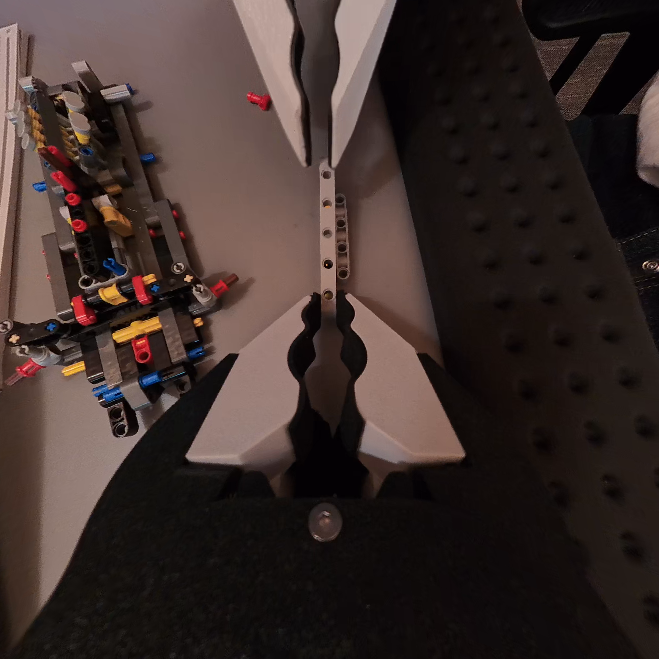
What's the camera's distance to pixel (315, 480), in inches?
5 in
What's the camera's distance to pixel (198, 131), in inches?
7 in
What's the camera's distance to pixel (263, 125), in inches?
7 in
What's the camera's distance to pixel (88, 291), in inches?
5 in
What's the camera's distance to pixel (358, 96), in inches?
5 in
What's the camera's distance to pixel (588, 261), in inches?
6 in
